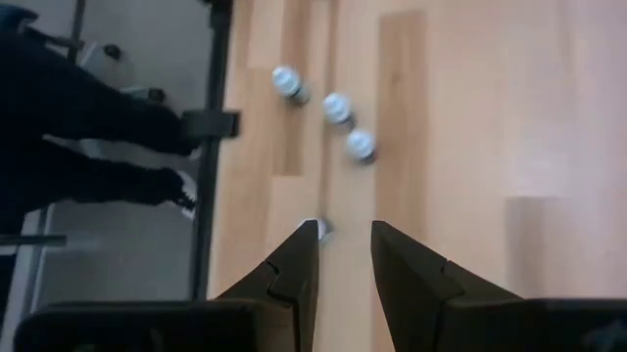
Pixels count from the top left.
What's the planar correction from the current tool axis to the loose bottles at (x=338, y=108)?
0.006 m to the right, then 0.023 m up.
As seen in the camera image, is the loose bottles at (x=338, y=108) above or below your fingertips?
Above.
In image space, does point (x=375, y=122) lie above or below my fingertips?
Above.
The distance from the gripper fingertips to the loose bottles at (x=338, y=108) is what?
~0.131 m.
